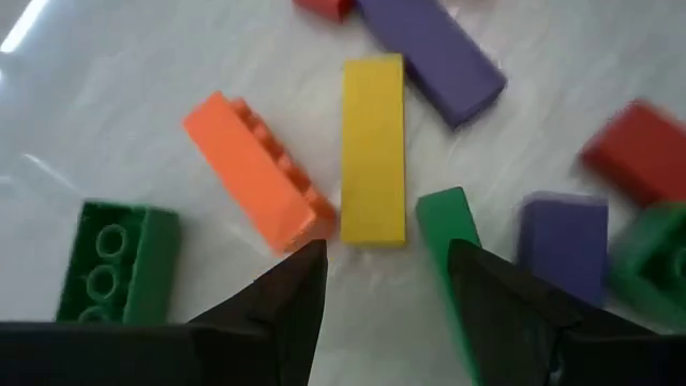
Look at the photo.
Longest visible extent of the yellow long block at 372,135? Reply in plain English.
I'd put the yellow long block at 372,135 at 7.4 cm.

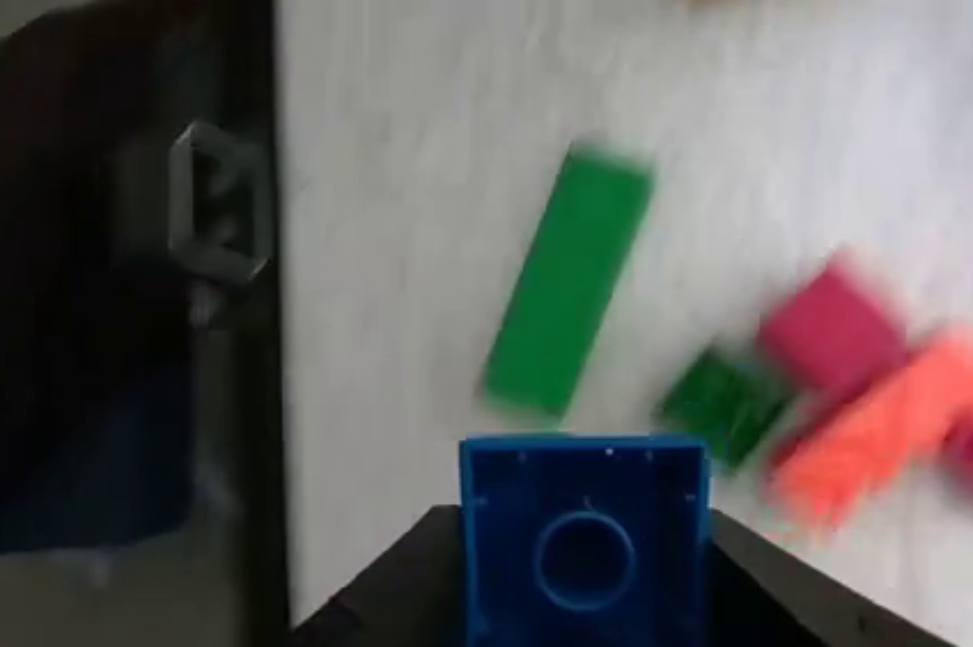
Longest visible extent of the long green block at 602,186? Reply in plain English.
I'd put the long green block at 602,186 at 8.6 cm.

